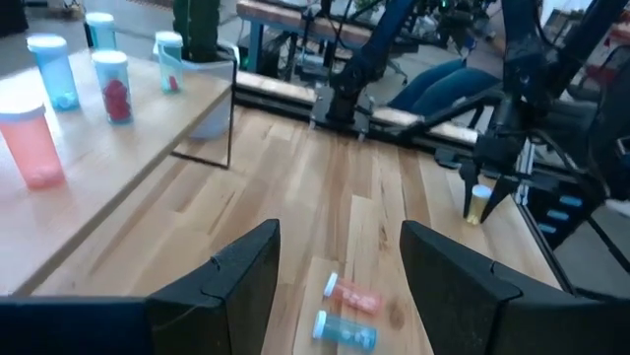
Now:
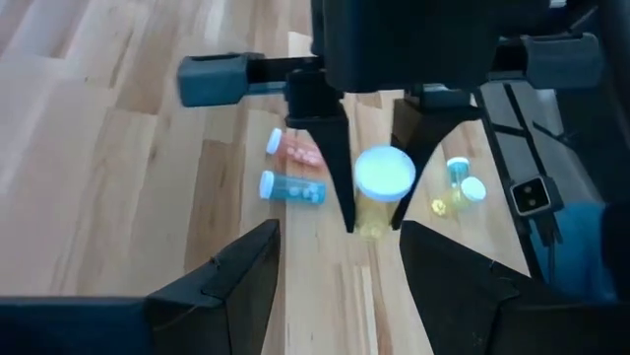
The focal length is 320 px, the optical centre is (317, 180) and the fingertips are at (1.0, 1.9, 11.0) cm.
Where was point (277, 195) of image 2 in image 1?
[329, 336]
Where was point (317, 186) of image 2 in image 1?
[369, 332]
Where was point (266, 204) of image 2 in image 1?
[318, 345]
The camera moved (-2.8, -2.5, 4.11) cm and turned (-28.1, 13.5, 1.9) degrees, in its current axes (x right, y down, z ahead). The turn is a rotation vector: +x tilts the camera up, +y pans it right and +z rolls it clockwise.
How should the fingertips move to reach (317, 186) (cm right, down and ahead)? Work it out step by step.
Match in image 1: (369, 332)
Lens distortion: small
Without the rotation = (369, 332) rotated by (28.1, -13.5, -1.9) degrees = (292, 163)
Parallax in x = 292 − 317 = -25 px
Pixels from centre = 292 − 317 = -25 px
Depth = (focal length × move right − pixels from centre × move ahead) ÷ parallax = (320 × (-2.8) − (-25) × 4.11) ÷ (-25) = (-896 − (-102.75)) ÷ (-25) = -793.25 ÷ (-25) = 31.7 cm
Right of the camera = (x − centre x) × depth ÷ focal length = (317 − 317) × 31.7 ÷ 320 = 0.0 cm
Down from the camera = (y − centre y) × depth ÷ focal length = (186 − 180) × 31.7 ÷ 320 = 0.6 cm
Offset = (right, down, depth) − fingertips = (0.0, 0.6, 31.7) − (1.0, 1.9, 11.0) = (-1.0, -1.3, 20.7) cm
Would the fingertips close on that exact spot? no
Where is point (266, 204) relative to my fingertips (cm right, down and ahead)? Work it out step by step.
Match in image 1: (318, 345)
Lens distortion: small
Without the rotation = (318, 345) rotated by (28.1, -13.5, -1.9) degrees = (247, 178)
Parallax in y = 178 − 204 = -26 px
Pixels from centre = 178 − 180 = -2 px
Depth = (focal length × move down − pixels from centre × move ahead) ÷ parallax = (320 × (-2.5) − (-2) × 4.11) ÷ (-26) = (-800 − (-8.22)) ÷ (-26) = -791.78 ÷ (-26) = 30.5 cm
Right of the camera = (x − centre x) × depth ÷ focal length = (266 − 317) × 30.5 ÷ 320 = -4.9 cm
Down from the camera = (y − centre y) × depth ÷ focal length = (204 − 180) × 30.5 ÷ 320 = 2.3 cm
Offset = (right, down, depth) − fingertips = (-4.9, 2.3, 30.5) − (1.0, 1.9, 11.0) = (-5.9, 0.4, 19.5) cm
Would the fingertips close on that exact spot? no
